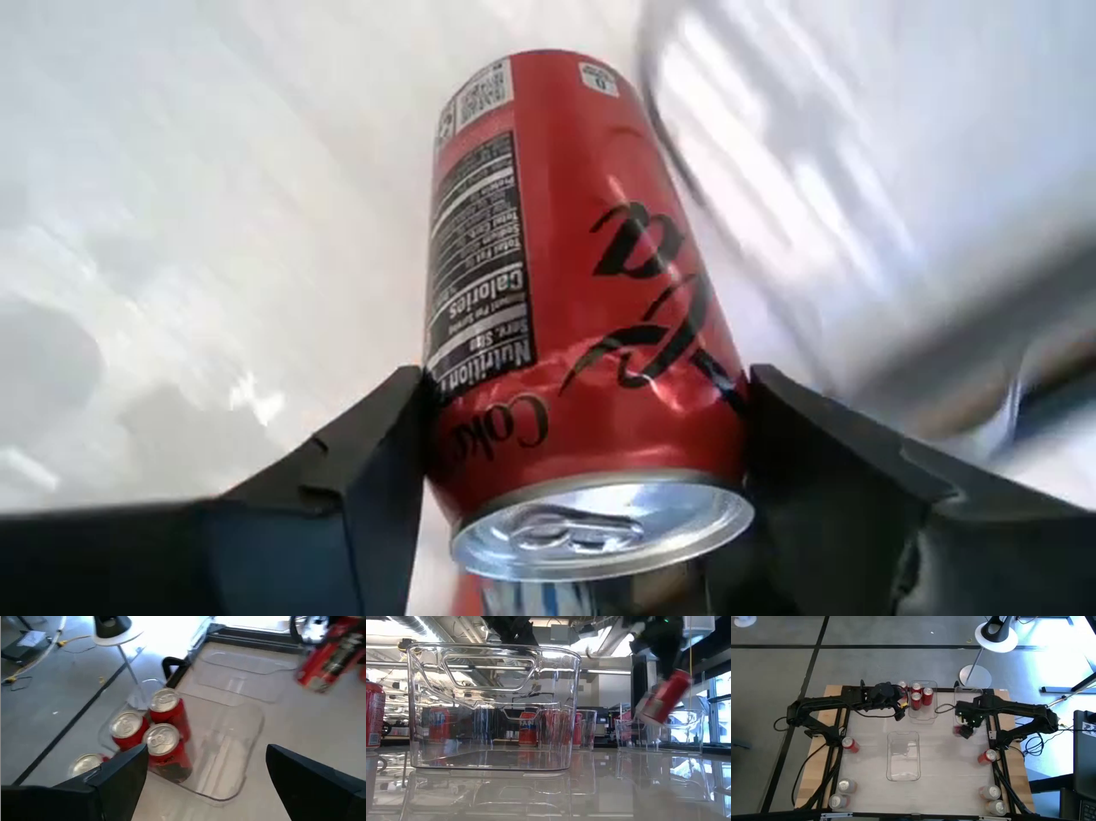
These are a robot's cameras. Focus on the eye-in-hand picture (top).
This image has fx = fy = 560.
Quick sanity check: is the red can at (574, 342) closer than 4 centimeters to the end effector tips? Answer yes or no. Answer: Yes
